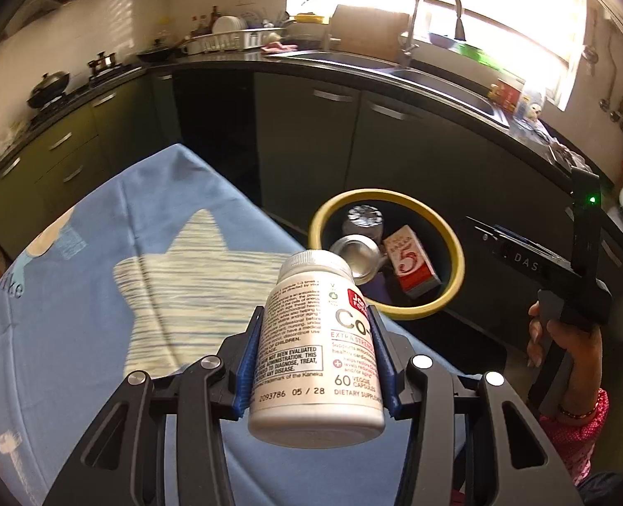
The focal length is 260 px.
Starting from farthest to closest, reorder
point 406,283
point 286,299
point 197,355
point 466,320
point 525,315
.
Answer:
point 466,320
point 525,315
point 406,283
point 197,355
point 286,299

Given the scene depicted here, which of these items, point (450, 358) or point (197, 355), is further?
point (450, 358)

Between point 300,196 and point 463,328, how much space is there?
0.884 m

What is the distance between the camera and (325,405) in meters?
0.063

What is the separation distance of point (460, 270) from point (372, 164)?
1.637 feet

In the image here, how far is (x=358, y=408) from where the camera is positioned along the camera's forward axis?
64 mm

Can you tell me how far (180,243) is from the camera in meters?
0.265

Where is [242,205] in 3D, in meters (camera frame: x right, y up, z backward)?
(-0.088, 0.061, -0.313)

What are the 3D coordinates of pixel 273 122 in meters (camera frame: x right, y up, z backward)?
(-0.135, 0.465, -0.819)

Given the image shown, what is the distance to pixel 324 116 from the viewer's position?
0.698 metres

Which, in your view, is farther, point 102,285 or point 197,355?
point 102,285

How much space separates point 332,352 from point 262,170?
1055mm

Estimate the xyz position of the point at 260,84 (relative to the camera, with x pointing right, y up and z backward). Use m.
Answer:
(-0.175, 0.581, -0.726)

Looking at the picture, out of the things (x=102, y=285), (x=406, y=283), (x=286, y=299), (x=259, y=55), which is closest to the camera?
(x=286, y=299)

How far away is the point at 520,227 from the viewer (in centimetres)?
53.8

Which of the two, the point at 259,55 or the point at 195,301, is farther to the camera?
the point at 259,55

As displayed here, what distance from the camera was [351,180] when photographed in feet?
2.658

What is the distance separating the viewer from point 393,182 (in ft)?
2.367

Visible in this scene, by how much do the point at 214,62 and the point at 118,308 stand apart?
38.88 inches

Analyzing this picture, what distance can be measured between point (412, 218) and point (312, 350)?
395mm

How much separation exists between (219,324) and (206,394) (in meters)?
0.162

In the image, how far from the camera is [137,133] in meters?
1.142

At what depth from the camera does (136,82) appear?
93.8 cm
